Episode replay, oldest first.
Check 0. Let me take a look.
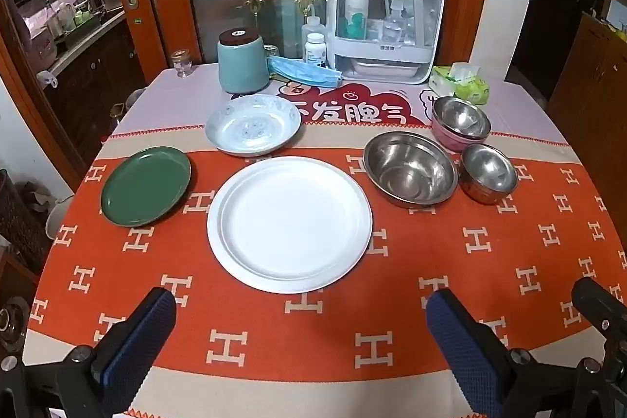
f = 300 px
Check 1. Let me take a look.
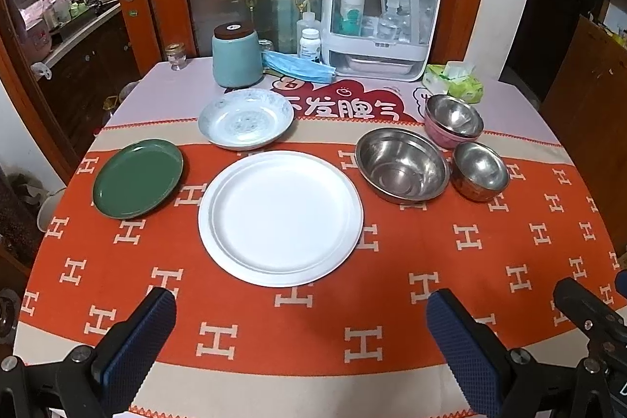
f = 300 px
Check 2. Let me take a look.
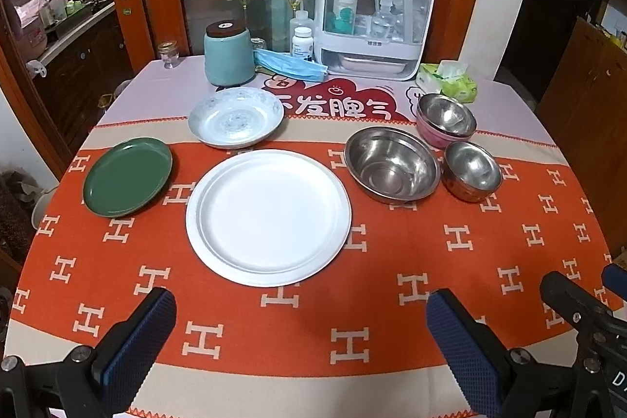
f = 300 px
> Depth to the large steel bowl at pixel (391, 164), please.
483 millimetres
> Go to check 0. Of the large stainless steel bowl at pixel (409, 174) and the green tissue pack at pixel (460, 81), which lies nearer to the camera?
the large stainless steel bowl
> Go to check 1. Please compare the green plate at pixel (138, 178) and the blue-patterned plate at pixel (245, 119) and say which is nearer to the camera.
the green plate
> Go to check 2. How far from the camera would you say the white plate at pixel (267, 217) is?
419 millimetres
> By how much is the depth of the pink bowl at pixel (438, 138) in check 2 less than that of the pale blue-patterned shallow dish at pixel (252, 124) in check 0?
78 millimetres
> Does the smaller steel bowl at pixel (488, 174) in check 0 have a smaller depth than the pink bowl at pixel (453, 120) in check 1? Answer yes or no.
yes
